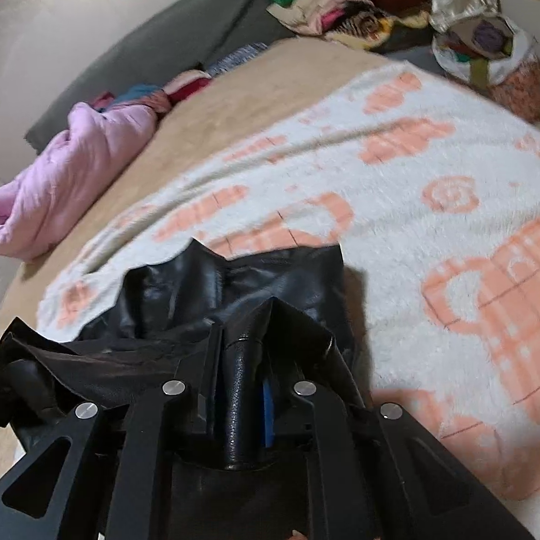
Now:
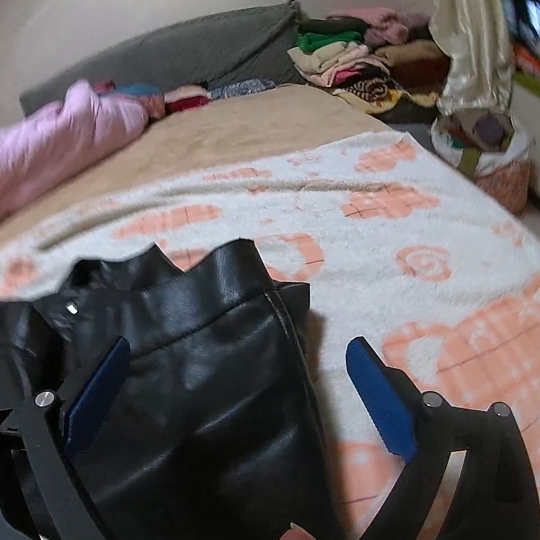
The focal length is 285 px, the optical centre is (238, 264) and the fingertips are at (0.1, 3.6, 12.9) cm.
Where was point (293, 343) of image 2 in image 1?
[330, 307]
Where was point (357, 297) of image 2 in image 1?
[390, 245]
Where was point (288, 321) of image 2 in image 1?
[325, 286]
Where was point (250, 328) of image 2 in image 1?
[290, 301]
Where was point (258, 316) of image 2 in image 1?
[294, 289]
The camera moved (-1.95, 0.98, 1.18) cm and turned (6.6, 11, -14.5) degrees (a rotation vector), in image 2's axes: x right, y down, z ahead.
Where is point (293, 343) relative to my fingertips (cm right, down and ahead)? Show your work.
In image 1: (330, 307)
Lens distortion: small
Without the rotation = (330, 307) rotated by (-6.6, -11, 14.5) degrees = (257, 354)
Disparity in x = 257 - 293 = -36 px
Pixels from centre = 257 - 238 = 19 px
Depth = (focal length * move right - pixels from centre * move ahead) / disparity = (285 * (-1.95) - 19 * 1.18) / (-36) = (-555.75 - 22.42) / (-36) = -578.17 / (-36) = 16.1 cm
Right of the camera: about 3.2 cm
Down from the camera: about 4.6 cm
From the fingertips = (right, down, depth) - fingertips = (3.2, 4.6, 16.1) - (0.1, 3.6, 12.9) = (3.1, 1.0, 3.2) cm
Between the fingers? no
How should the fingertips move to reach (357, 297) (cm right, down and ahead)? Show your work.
In image 1: (390, 245)
Lens distortion: too large to triangulate
Estimated depth: about 24.6 cm
Right of the camera: about 10.9 cm
Down from the camera: about 3.0 cm
From the fingertips = (right, down, depth) - fingertips = (10.9, 3.0, 24.6) - (0.1, 3.6, 12.9) = (10.8, -0.6, 11.7) cm
Between the fingers? no
